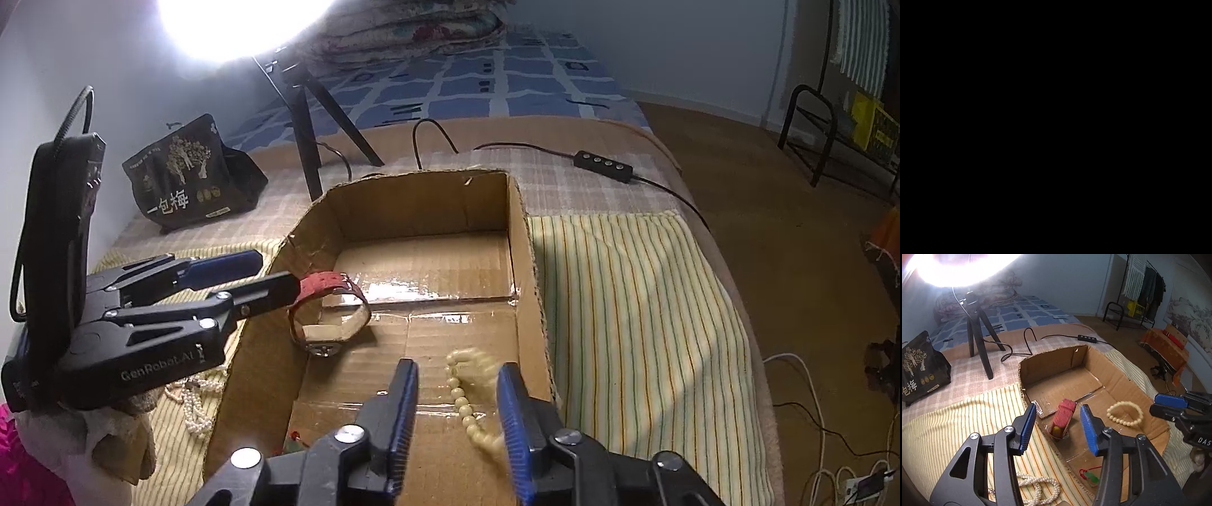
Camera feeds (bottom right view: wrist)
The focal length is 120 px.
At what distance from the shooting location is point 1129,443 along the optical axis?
0.206 feet

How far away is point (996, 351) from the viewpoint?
315mm

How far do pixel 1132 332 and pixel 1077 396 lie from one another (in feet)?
6.599

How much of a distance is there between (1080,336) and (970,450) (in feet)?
1.395

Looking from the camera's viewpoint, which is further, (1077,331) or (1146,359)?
(1146,359)

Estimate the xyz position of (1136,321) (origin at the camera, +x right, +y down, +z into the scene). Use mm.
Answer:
(1855, -1268, 2129)

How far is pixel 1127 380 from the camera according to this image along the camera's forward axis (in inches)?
7.87

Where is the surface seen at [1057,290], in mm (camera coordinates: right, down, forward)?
(-3, -1157, 1299)

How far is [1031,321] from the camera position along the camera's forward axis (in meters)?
0.531

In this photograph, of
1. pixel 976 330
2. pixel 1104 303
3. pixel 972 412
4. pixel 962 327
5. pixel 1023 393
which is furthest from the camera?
pixel 1104 303

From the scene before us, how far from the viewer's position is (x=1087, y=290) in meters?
1.443

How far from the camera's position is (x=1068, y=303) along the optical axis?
1.528m

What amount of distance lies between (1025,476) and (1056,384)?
180 millimetres

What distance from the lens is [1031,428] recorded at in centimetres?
8.9

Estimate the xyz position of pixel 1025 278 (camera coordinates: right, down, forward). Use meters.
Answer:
(-0.370, -1.156, 1.016)

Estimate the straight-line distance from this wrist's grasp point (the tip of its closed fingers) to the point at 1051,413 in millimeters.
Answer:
73

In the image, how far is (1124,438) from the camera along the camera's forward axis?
6.9 centimetres

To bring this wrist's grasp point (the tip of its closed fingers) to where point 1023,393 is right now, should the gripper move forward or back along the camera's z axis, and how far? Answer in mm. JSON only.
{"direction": "forward", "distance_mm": 22}

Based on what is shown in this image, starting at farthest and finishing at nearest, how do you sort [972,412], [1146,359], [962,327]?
[1146,359]
[962,327]
[972,412]

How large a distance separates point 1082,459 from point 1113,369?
0.175 m

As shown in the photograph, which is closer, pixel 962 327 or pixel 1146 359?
pixel 962 327

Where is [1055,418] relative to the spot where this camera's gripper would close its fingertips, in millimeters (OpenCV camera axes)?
(-2, 21, 22)

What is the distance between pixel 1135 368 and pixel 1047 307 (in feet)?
2.423

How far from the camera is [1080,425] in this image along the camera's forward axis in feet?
0.620

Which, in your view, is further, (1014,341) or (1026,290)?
(1026,290)

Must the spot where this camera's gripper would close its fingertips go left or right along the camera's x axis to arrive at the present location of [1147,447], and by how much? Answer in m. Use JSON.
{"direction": "right", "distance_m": 0.059}

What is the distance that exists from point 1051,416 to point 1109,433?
5.27 inches
